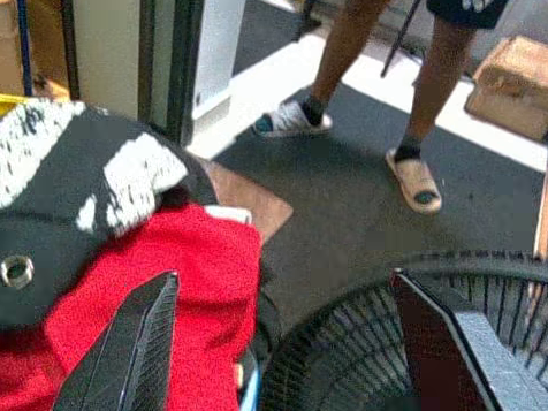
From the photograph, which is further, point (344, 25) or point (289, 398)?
point (344, 25)

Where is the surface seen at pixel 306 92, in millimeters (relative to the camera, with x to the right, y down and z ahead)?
(103, -359, 1524)

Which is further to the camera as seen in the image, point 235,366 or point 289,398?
point 289,398

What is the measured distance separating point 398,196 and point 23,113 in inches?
42.92

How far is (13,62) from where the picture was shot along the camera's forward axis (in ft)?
3.747

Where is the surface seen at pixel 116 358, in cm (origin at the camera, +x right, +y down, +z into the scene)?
(-2.6, 2.6, 7.5)

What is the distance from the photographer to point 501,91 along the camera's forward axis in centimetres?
158.7

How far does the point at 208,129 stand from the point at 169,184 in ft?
3.361

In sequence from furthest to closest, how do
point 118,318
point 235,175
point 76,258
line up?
1. point 235,175
2. point 76,258
3. point 118,318

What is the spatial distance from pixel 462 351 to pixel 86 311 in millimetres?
154

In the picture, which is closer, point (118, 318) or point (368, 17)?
point (118, 318)

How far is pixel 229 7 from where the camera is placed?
109.8 cm

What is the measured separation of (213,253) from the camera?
0.777 ft

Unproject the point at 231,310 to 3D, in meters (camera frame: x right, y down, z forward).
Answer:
(-0.020, 0.051, 0.223)

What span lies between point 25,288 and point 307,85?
57.38 inches

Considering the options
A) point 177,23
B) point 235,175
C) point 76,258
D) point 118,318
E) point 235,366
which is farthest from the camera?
point 235,175

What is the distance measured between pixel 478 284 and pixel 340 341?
106 millimetres

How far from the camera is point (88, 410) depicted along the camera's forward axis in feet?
0.216

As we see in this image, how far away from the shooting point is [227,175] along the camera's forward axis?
3.803ft

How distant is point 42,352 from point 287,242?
0.875 metres

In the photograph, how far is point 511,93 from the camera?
1.578 meters

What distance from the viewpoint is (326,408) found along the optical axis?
1.200ft

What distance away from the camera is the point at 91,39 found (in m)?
1.055
